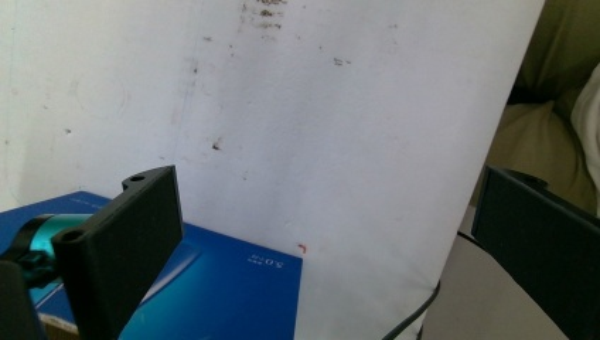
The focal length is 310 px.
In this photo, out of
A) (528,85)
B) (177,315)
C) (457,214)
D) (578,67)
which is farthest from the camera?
(528,85)

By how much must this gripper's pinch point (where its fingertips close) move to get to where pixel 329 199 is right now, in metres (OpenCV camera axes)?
(0.020, 0.022, 0.198)

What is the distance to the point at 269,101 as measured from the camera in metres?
0.298

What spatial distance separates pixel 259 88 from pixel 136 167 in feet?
0.498

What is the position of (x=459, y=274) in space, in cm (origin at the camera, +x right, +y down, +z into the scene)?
(37.4, 24.4, 71.8)

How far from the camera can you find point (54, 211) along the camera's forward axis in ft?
0.876

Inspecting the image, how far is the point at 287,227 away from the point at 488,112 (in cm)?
22.6

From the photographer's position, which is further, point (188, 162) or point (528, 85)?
point (528, 85)

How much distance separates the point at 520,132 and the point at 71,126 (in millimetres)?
556

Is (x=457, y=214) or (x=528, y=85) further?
(x=528, y=85)

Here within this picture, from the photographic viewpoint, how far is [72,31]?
0.971ft

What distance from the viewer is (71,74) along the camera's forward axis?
30.3cm

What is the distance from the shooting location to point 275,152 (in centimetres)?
30.6

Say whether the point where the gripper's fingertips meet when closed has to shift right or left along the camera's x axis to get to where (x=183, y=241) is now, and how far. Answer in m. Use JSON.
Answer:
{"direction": "left", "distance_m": 0.118}

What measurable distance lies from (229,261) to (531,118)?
0.458m

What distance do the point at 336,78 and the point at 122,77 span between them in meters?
0.210

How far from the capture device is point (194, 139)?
12.12 inches

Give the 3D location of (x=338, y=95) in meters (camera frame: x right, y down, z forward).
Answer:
(0.037, -0.071, 0.295)

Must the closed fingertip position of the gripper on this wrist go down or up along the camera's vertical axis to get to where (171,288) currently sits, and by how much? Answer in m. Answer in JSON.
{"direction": "down", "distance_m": 0.077}

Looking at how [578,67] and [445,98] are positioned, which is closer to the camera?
[445,98]

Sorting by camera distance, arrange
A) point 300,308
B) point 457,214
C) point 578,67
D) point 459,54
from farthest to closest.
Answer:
1. point 578,67
2. point 300,308
3. point 457,214
4. point 459,54

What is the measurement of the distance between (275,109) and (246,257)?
0.144 m

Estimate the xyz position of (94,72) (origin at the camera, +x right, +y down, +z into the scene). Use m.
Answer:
(-0.204, -0.096, 0.302)

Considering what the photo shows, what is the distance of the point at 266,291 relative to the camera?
0.250m

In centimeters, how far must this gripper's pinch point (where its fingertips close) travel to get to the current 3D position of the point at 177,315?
14.8

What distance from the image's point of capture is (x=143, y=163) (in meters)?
0.315

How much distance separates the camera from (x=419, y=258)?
1.042 feet
